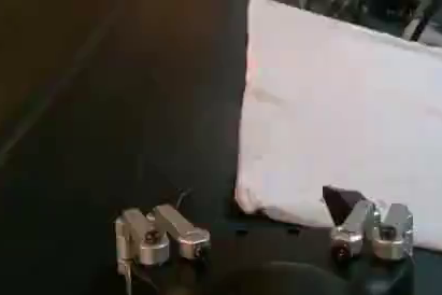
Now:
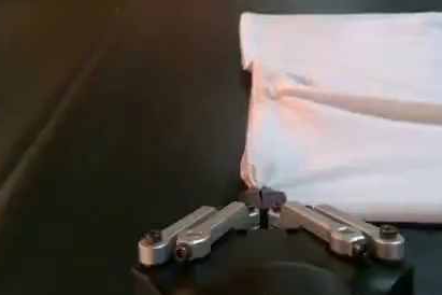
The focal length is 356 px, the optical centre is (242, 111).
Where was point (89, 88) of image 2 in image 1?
[76, 78]
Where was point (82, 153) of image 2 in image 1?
[59, 153]
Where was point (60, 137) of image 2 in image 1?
[37, 128]
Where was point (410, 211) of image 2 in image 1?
out of view
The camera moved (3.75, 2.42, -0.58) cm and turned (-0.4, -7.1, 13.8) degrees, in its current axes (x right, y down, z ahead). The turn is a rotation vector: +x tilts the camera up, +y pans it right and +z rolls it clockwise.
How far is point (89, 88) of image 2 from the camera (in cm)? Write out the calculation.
Match in image 1: (76, 78)
Lens distortion: small
With the camera's turn undone = (76, 78) rotated by (0.4, 7.1, -13.8) degrees = (123, 111)
Shift in x = 123 − 89 = 34 px
Pixels from centre = 123 − 242 = -119 px
Depth = (focal length × move right − pixels from centre × move ahead) ÷ shift = (356 × 3.75 − (-119) × (-0.58)) ÷ 34 = (1335 − 69.02) ÷ 34 = 1265.98 ÷ 34 = 37.2 cm
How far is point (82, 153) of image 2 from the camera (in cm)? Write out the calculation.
Match in image 1: (59, 153)
Lens distortion: small
With the camera's turn undone = (59, 153) rotated by (0.4, 7.1, -13.8) degrees = (125, 184)
Shift in x = 125 − 82 = 43 px
Pixels from centre = 125 − 242 = -117 px
Depth = (focal length × move right − pixels from centre × move ahead) ÷ shift = (356 × 3.75 − (-117) × (-0.58)) ÷ 43 = (1335 − 67.86) ÷ 43 = 1267.14 ÷ 43 = 29.5 cm
